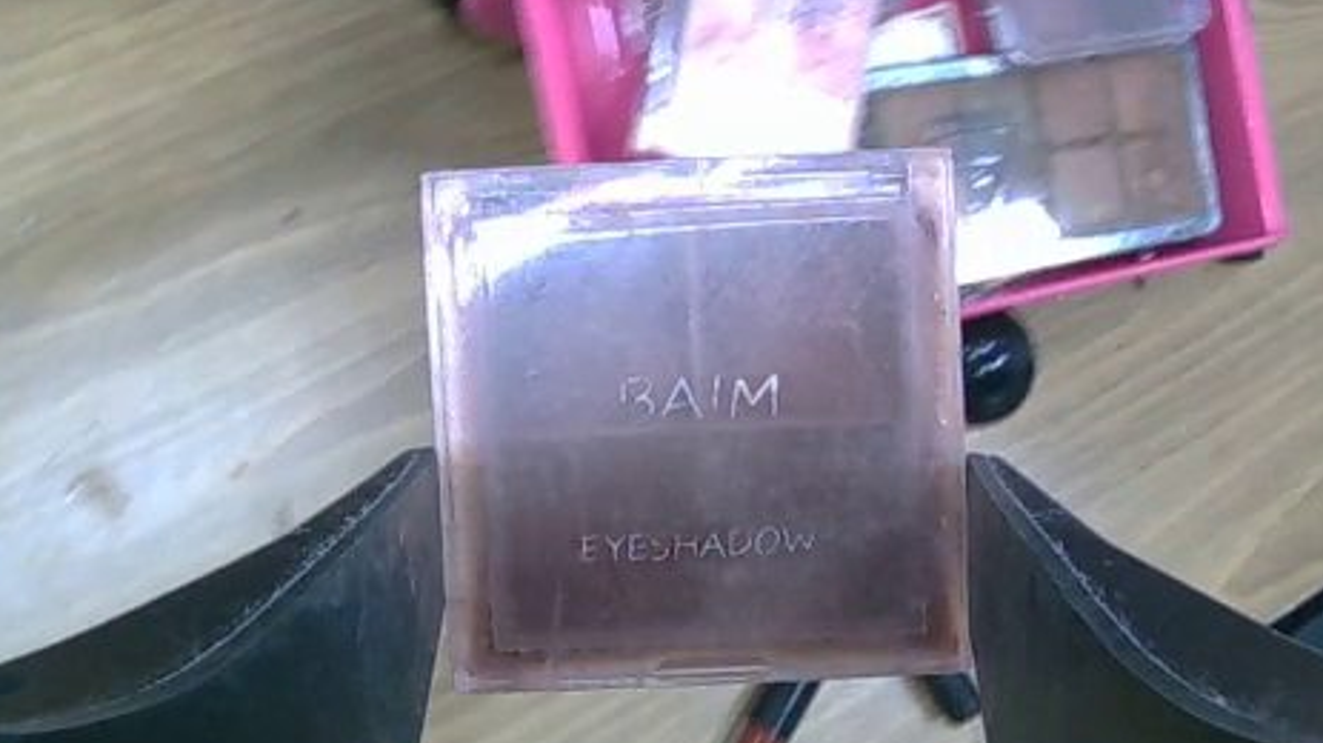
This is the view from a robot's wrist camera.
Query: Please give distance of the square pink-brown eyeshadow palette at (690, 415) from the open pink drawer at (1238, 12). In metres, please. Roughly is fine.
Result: about 0.20 m
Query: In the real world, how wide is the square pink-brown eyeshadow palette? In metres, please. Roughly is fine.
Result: about 0.07 m
